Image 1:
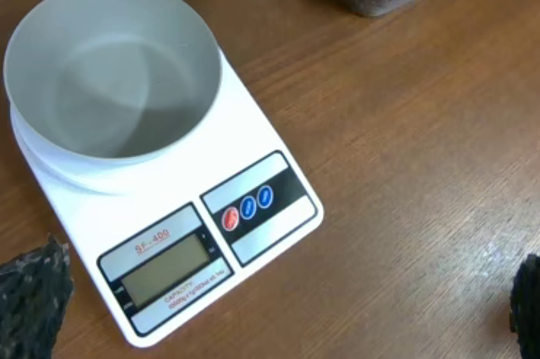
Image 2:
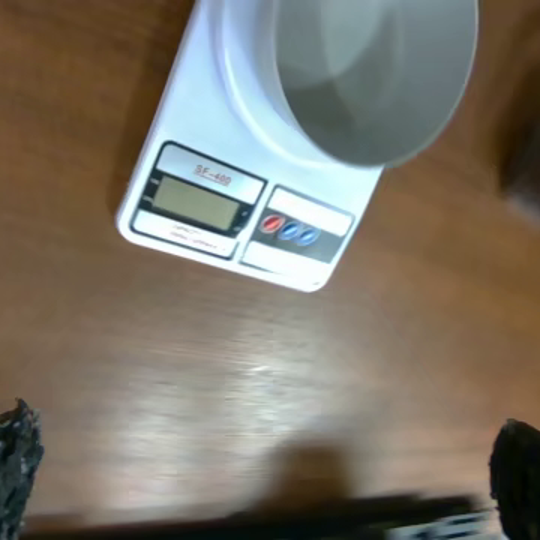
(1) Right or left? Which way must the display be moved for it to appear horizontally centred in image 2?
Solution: right
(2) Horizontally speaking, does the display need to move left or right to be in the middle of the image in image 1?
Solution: right
